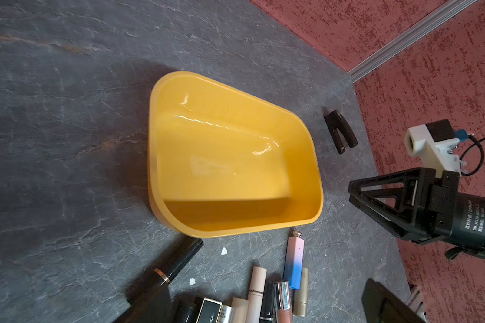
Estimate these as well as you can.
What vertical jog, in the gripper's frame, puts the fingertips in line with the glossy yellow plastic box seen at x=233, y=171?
3.8 centimetres down.
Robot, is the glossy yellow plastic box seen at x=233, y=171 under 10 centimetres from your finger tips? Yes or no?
No.
